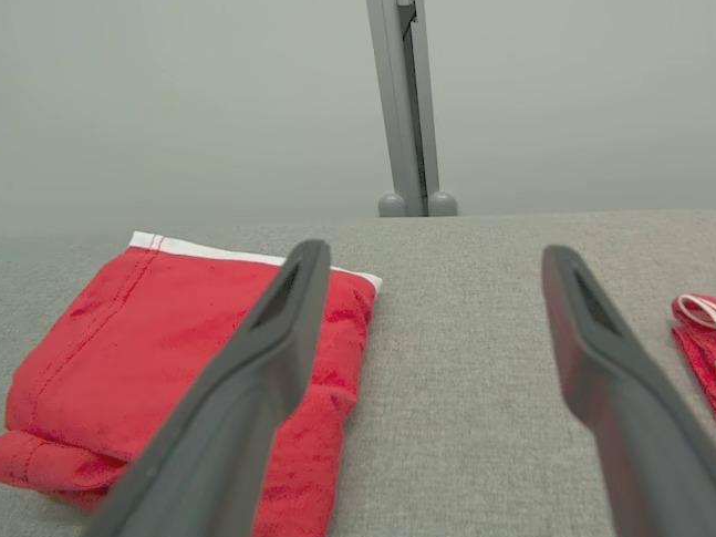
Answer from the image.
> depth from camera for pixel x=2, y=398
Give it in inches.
Pixel x=2, y=398 sits about 12.9 in away.
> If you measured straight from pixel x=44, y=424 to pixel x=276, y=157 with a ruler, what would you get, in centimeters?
Just about 56.7 cm.
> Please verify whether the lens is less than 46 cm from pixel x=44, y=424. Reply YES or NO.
YES.
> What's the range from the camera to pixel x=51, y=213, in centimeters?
It's about 91.8 cm away.
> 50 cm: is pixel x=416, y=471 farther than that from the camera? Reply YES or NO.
NO.
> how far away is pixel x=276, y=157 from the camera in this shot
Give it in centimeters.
The camera is 76.1 cm from pixel x=276, y=157.
